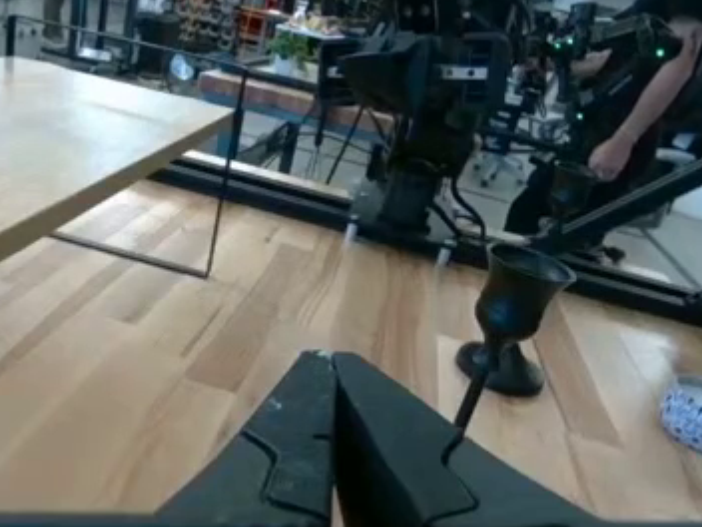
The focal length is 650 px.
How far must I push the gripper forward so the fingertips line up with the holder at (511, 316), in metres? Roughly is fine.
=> 0.13 metres
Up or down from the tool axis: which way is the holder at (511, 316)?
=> Down
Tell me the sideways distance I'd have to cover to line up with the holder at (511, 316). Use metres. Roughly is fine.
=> Right by 0.08 metres
